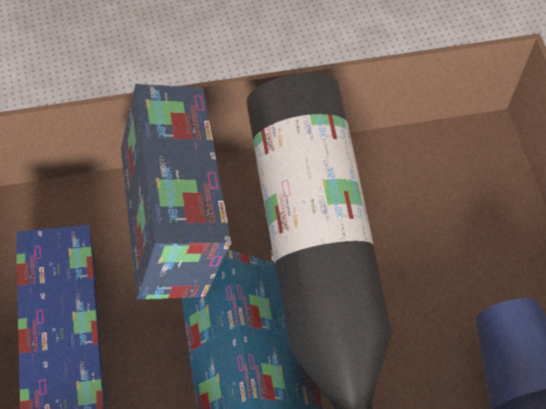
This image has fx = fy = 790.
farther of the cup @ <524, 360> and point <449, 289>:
Point <449, 289>
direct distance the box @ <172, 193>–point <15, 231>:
27.5 cm
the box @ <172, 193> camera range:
63.4 cm
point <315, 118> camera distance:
68.3 cm
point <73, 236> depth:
74.6 cm
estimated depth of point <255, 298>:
69.0 cm
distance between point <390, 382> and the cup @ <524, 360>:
13.0 cm
